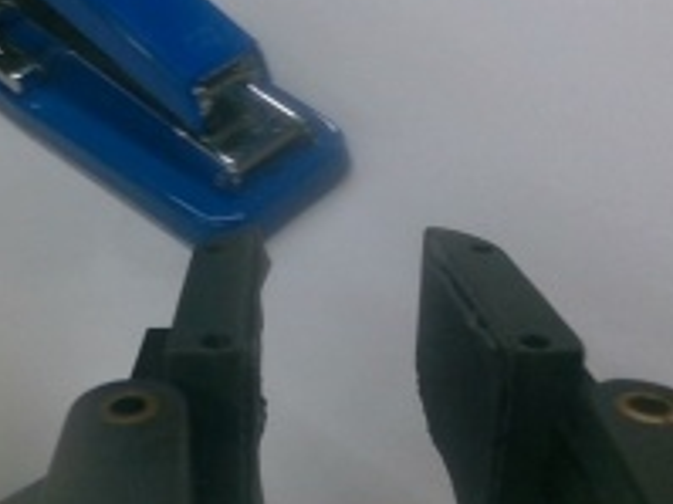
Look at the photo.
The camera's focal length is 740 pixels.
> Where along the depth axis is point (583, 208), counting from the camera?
18.3 centimetres.
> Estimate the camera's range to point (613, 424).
6.8 centimetres.
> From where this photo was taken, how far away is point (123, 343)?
15.9 centimetres.
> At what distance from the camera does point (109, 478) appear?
6.1 centimetres.
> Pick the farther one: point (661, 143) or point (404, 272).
Point (661, 143).
